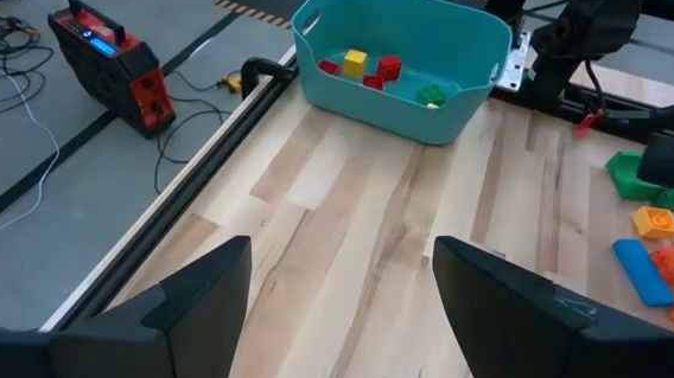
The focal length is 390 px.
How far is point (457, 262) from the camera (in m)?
0.091
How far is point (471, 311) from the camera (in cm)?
8.5
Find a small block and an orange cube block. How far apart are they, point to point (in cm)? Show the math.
Small block: at (653, 288), depth ≈ 40.7 cm
Orange cube block: at (655, 222), depth ≈ 45.1 cm
Offset in the image plane ≈ 7.9 cm
Depth offset = 45.1 − 40.7 = 4.4 cm
Total distance = √(offset in the image plane² + depth offset²) = √(7.9² + 4.4²) = 9.0 cm
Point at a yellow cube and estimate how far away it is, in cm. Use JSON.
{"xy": [355, 61], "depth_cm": 60.2}
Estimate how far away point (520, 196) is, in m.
0.495
